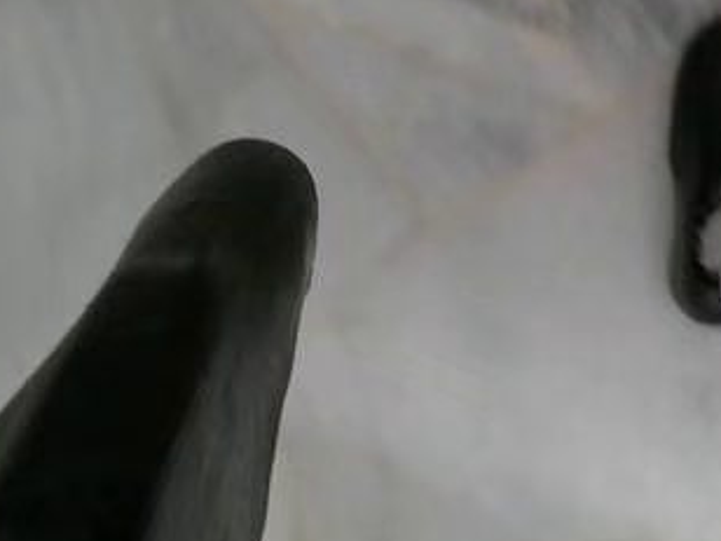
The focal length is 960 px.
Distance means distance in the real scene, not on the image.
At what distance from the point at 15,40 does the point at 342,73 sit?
0.227 m

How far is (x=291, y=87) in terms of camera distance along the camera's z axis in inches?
24.55

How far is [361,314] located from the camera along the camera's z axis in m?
0.652

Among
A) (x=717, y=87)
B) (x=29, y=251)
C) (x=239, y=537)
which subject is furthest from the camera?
(x=29, y=251)

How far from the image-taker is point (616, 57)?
0.569 m

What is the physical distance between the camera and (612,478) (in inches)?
25.29

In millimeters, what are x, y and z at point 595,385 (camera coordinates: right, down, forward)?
(157, 76, 628)

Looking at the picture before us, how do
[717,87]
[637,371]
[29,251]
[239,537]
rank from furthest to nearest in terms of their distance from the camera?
[29,251], [637,371], [717,87], [239,537]

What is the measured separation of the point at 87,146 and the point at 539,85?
1.015 feet

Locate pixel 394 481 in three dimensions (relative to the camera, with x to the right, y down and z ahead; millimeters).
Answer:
(25, 144, 679)

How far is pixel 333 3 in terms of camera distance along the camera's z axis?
1.976 feet

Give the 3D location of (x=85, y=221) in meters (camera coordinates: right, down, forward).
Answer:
(-0.187, -0.036, 0.683)

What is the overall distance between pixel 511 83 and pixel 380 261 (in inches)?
5.81

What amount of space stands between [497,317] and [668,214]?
132 mm

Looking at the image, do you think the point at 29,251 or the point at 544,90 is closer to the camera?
the point at 544,90

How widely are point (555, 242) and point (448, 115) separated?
10.8cm

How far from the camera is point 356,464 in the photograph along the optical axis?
0.682m

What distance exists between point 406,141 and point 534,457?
23.2cm

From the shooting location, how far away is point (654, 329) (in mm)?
608

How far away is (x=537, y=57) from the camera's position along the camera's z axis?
1.905 feet

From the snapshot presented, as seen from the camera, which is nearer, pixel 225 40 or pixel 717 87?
pixel 717 87

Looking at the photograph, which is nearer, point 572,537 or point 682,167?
point 682,167

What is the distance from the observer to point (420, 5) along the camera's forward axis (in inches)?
23.22
